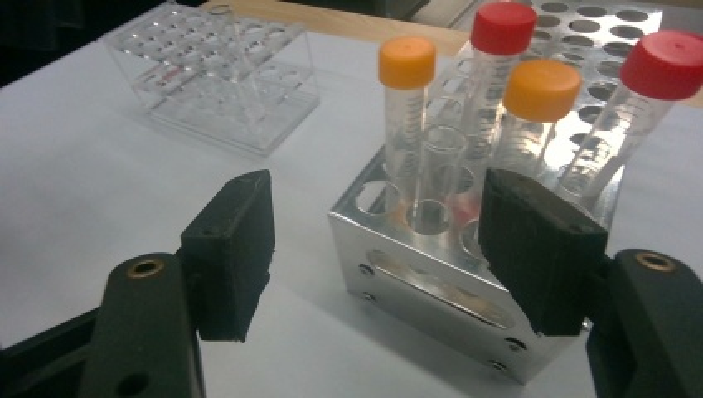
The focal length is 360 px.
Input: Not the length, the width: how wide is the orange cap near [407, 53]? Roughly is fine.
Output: 2 centimetres
